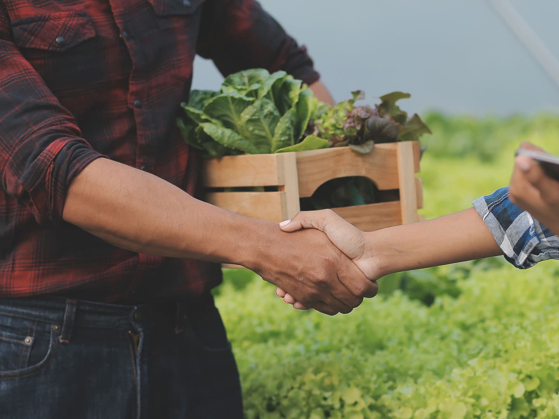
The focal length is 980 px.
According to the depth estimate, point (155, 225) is 1.19 meters from the camera.
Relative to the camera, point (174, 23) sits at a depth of 1.35 meters.
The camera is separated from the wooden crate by 1.33 meters.
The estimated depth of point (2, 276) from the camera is 1.27 meters.
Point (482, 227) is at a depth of 1.14 meters.
